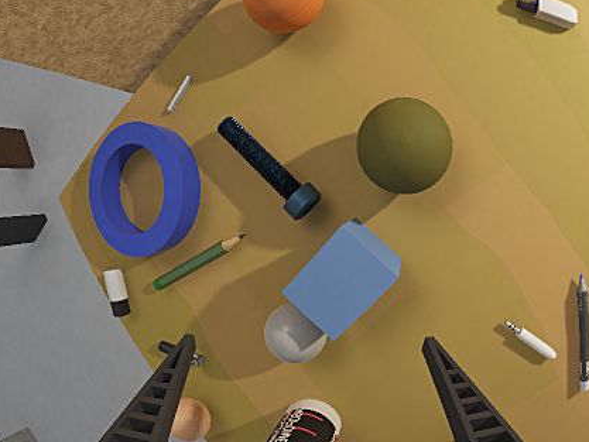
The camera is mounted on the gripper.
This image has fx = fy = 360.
Query: Camera-to-ball located at x=293, y=335 range in millimetres? Format: JSON
Result: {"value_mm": 216}
Query: Camera distance of the battery located at x=168, y=346 in millimetres? Format: JSON
Result: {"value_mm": 292}
Query: how far away is the pencil located at x=197, y=263 from the camera in this shot
Measure in millimetres. Format: JSON
Result: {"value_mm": 271}
Query: Estimate the real-world distance between the ball located at x=293, y=335 and the pencil located at x=197, y=263. Measure in millimetres. Format: JSON
Result: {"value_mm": 101}
